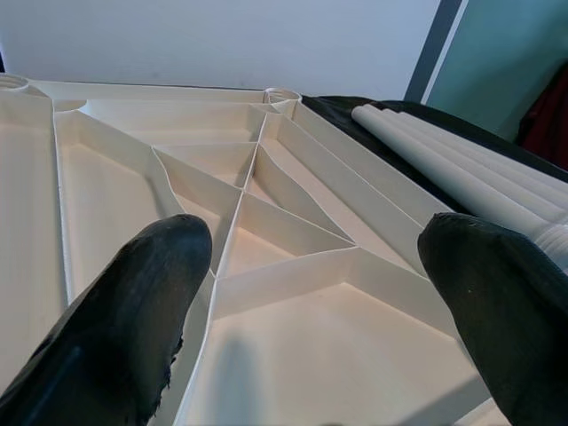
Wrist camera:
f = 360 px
From the camera, how far is the surface at 47,199? I need it in millimetres. Answer in JSON.
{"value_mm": 234}
Is the surface at 467,322 less than 200 millimeters from the camera? Answer in JSON.
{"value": true}
Find the distance between the surface at 433,129 and the camera. I need it in millimetres. Answer in JSON.
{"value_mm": 560}
